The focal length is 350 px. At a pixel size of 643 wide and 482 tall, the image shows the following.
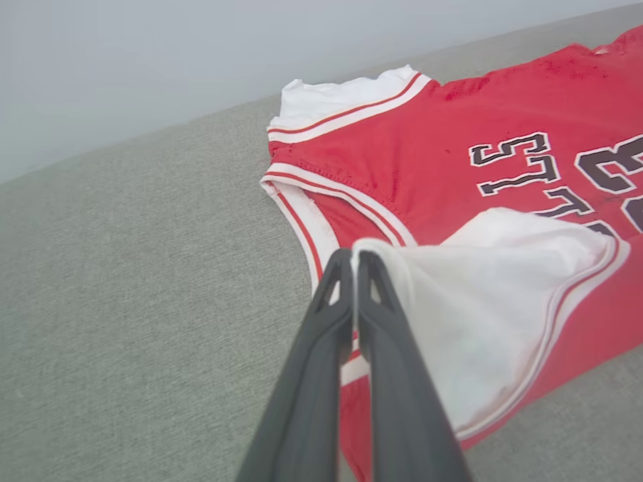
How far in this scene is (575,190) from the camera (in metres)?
0.23

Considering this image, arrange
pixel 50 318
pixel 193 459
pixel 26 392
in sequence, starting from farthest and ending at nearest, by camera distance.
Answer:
pixel 50 318, pixel 26 392, pixel 193 459

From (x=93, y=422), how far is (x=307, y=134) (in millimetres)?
245

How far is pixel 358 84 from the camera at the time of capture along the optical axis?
13.71 inches

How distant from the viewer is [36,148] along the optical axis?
0.56 m

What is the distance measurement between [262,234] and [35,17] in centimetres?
44.8

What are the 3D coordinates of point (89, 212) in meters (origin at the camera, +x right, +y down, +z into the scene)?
(-0.194, -0.024, 0.315)

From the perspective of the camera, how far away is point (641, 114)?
26.3cm

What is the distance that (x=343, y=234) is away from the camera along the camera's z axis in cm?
23.8

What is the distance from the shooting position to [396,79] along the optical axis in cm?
33.5

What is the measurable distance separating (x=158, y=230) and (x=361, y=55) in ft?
1.50

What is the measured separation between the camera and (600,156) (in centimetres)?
24.1

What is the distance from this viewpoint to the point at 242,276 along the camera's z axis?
9.37 inches

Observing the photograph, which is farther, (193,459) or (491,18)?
(491,18)

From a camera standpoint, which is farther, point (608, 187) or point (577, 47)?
point (577, 47)

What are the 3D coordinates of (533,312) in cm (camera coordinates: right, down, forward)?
(10.2, 3.5, 15.7)

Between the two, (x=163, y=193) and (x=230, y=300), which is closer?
(x=230, y=300)

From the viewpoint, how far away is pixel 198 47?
51.0 cm

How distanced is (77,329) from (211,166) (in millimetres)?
160

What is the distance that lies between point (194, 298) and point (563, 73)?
1.309 ft

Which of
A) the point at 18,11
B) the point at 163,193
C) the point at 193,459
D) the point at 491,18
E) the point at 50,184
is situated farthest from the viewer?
the point at 491,18

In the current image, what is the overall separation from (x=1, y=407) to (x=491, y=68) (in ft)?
1.59

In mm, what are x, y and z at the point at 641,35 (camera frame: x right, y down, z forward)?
(371, -241, 338)
